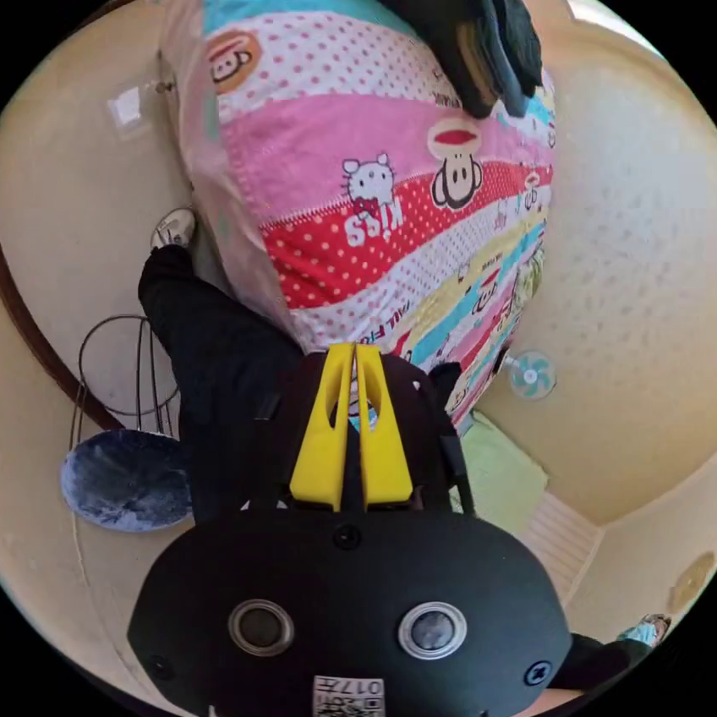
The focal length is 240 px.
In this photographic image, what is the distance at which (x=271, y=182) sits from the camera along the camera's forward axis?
161mm

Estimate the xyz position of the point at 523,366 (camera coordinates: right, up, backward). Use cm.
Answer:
(108.1, -6.0, -135.6)

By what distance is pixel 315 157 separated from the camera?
0.164 metres

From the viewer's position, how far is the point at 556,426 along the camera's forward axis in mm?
1526

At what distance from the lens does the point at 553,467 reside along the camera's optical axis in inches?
66.09

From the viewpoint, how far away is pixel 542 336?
1341 millimetres

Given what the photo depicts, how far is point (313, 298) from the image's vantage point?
24.8 cm

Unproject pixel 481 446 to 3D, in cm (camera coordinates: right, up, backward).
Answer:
(111.1, -79.7, -193.4)

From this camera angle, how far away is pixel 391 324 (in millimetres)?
359

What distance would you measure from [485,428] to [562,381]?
0.868m

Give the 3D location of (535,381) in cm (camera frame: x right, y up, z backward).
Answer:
(112.6, -15.6, -128.3)

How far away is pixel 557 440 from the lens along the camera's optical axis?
155.9 centimetres

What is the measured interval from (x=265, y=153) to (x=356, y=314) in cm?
20.1

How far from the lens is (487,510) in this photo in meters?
1.631

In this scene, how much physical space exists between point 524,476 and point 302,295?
244.3 centimetres
